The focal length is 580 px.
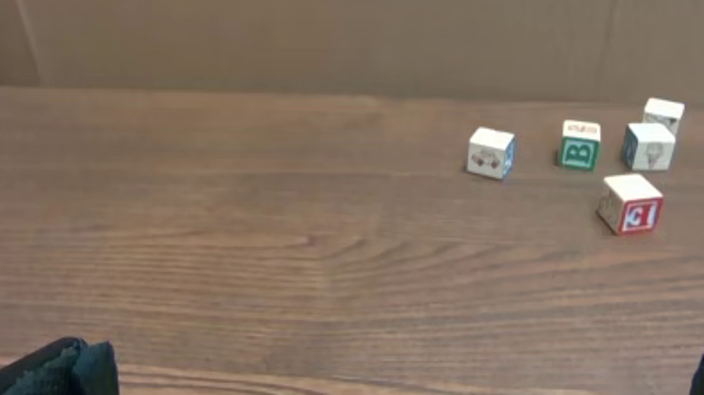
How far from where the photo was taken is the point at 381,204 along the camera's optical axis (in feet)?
1.452

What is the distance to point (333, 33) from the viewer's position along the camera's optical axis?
0.623m

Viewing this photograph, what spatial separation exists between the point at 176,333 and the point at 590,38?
47.6 centimetres

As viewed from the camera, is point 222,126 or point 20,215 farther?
point 222,126

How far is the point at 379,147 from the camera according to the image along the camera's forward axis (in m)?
0.522

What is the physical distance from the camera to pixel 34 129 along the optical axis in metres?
0.578

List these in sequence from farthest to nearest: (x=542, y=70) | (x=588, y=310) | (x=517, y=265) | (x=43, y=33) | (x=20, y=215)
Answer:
(x=43, y=33) → (x=542, y=70) → (x=20, y=215) → (x=517, y=265) → (x=588, y=310)

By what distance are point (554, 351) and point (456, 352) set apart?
2.11 inches

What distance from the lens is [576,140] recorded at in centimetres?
46.7

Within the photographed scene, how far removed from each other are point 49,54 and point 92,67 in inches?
2.19

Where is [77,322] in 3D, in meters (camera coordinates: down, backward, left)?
(0.072, -0.349, 0.159)

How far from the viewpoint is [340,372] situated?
310mm

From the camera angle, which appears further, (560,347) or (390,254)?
(390,254)

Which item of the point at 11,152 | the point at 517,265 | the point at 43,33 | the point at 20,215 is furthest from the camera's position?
the point at 43,33

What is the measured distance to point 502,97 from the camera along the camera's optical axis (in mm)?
623

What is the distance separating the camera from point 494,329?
1.086 feet

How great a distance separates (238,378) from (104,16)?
1.706ft

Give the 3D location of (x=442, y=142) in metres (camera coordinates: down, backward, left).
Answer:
(-0.051, -0.528, -0.083)

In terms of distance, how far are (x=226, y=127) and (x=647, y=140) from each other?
14.85 inches

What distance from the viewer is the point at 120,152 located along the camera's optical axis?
20.77 inches

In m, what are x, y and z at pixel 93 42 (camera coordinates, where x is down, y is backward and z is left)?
(-0.184, -0.690, 0.304)

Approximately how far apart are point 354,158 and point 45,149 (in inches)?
11.14

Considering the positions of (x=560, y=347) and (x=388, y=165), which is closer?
(x=560, y=347)
